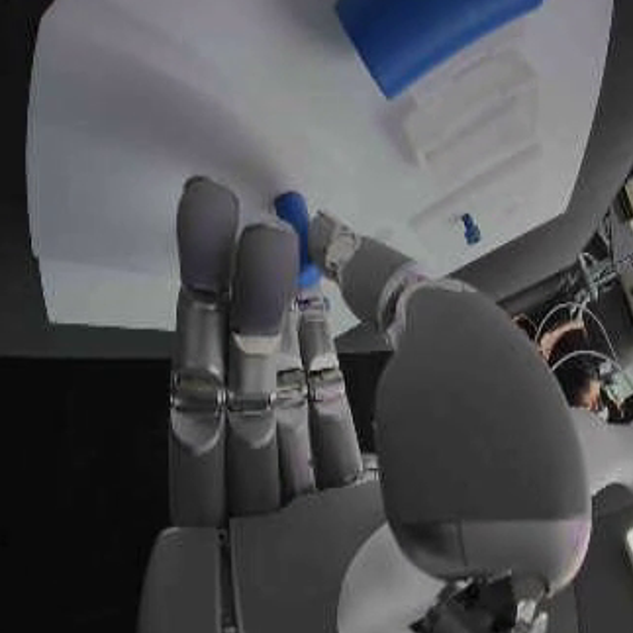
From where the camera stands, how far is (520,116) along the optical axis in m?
0.111

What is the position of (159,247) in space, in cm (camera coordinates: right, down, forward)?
(-9.8, -3.4, 15.0)

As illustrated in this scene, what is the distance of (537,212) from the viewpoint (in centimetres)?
21.4

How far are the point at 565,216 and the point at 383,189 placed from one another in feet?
0.982

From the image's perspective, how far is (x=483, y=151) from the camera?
136mm

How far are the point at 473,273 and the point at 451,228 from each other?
0.195 metres

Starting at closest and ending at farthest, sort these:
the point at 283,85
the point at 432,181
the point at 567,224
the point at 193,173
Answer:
the point at 283,85
the point at 193,173
the point at 432,181
the point at 567,224

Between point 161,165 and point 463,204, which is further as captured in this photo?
point 463,204

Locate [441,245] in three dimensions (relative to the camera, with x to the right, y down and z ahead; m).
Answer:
(0.122, -0.057, 0.238)

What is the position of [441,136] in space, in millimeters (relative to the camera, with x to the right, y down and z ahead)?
(67, -83, 125)

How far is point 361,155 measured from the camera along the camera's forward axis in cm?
13.4

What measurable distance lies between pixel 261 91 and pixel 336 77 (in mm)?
31

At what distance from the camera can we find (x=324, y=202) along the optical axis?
16.1 cm

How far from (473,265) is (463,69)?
29.2cm

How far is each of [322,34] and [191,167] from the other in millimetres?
73

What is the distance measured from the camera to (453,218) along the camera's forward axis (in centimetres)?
19.5

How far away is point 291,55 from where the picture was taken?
0.083m

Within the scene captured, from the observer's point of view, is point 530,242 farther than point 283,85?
Yes

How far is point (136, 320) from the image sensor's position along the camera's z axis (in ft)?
0.733

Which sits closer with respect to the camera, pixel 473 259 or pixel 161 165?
pixel 161 165

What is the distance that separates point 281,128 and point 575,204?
1.169ft

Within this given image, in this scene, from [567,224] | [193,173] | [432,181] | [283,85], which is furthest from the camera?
[567,224]

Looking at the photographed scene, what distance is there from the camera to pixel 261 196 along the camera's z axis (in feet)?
0.463
